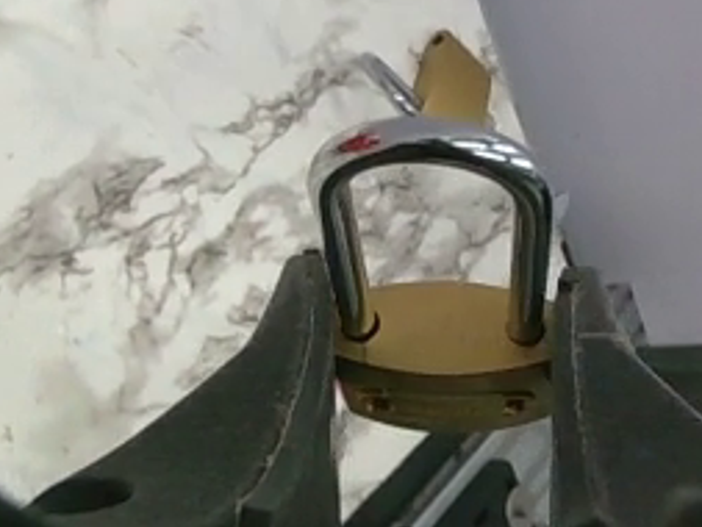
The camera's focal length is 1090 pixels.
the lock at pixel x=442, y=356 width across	2.8 centimetres
